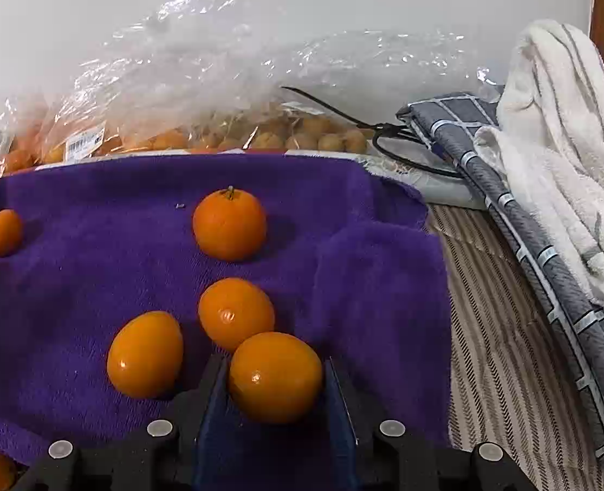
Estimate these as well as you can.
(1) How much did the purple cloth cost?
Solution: I can't tell its price from the photo.
(2) How far is the smaller orange fruit at column 275, row 378 from me, looking through this camera? Use a full sentence.
Solution: From the lens, the smaller orange fruit at column 275, row 378 is about 97 mm away.
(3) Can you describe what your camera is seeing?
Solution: Several orange fruits lie on a purple cloth, one of them between my gripper's fingers, with clear plastic bags of round items behind and a white towel on the right.
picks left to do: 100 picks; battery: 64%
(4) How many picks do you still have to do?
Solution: 100 picks
(5) Which has the larger depth value, the purple towel at column 96, row 214 or the surface at column 558, row 269? Use a full sentence.
Solution: Ranking the purple towel at column 96, row 214 and the surface at column 558, row 269 by depth, the farther comes out as the purple towel at column 96, row 214.
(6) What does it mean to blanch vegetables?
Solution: Boil them briefly, then cool them quickly.
